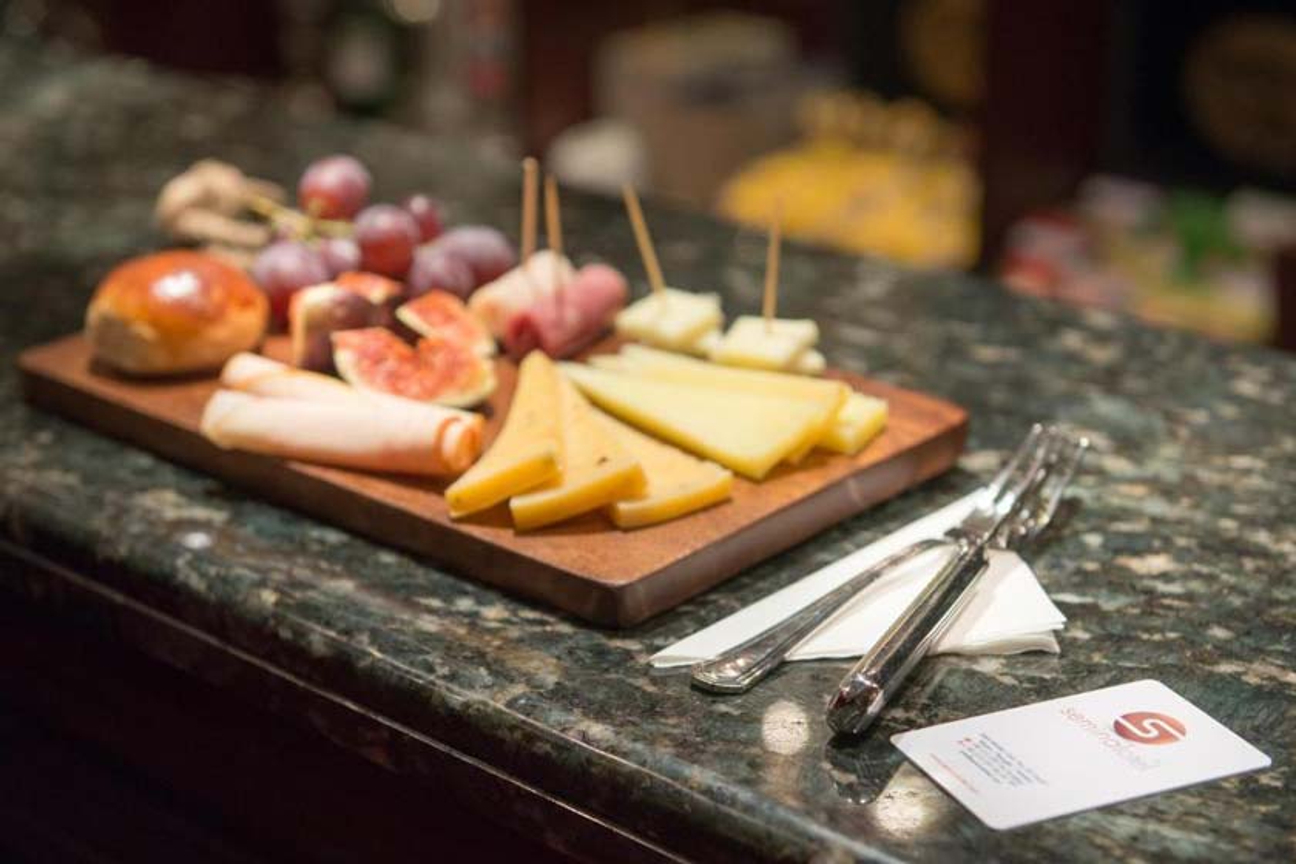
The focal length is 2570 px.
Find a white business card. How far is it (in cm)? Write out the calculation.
Pixel: (1077, 752)
Edges: (917, 764), (1269, 758)
Size in pixels = √((1269 - 917)² + (764 - 758)²) = 352 px
True size ≈ 9.8 cm
Distance = focal length × true size / size in pixels = 2570 × 9.8 / 352 = 71.6 cm
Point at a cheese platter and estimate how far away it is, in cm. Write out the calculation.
Pixel: (491, 426)
Edges: (36, 349), (938, 472)
Size in pixels = √((938 - 36)² + (472 - 349)²) = 910 px
True size ≈ 30.8 cm
Distance = focal length × true size / size in pixels = 2570 × 30.8 / 910 = 87.0 cm
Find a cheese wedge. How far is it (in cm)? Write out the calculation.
Pixel: (705, 415)
Edges: (563, 372), (801, 440)
Size in pixels = √((801 - 563)² + (440 - 372)²) = 248 px
True size ≈ 8.2 cm
Distance = focal length × true size / size in pixels = 2570 × 8.2 / 248 = 85.0 cm
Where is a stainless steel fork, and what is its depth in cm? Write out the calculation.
Pixel: (837, 599)
Edges: (704, 688), (1056, 432)
Size in pixels = √((1056 - 704)² + (688 - 432)²) = 435 px
True size ≈ 12.9 cm
Distance = focal length × true size / size in pixels = 2570 × 12.9 / 435 = 76.2 cm
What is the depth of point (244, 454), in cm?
86.7
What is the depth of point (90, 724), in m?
0.918
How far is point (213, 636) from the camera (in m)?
0.817
